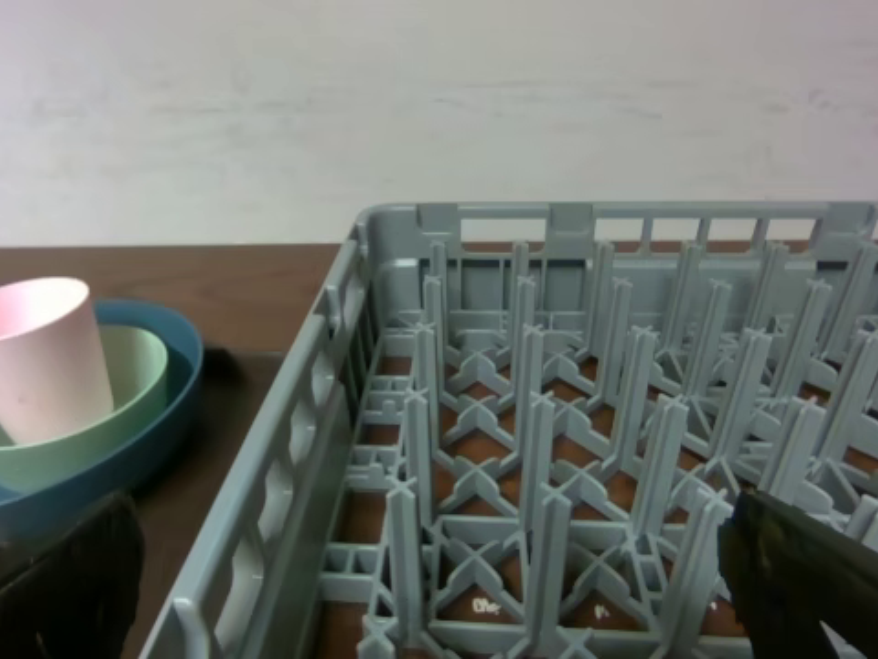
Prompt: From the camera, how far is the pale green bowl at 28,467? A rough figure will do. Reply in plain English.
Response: 0.29 metres from the camera.

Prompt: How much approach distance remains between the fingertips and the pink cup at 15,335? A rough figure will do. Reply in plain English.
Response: The pink cup at 15,335 is 0.19 metres ahead.

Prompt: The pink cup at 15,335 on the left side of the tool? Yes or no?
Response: yes

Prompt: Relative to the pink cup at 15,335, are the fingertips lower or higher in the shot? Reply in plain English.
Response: The fingertips are lower in the shot.

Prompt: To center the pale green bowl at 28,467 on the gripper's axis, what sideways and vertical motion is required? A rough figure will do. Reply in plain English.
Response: You'd move 0.20 metres left and 0.11 metres down.

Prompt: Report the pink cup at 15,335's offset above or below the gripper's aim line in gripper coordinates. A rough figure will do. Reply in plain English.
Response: You'd move 0.05 metres down.

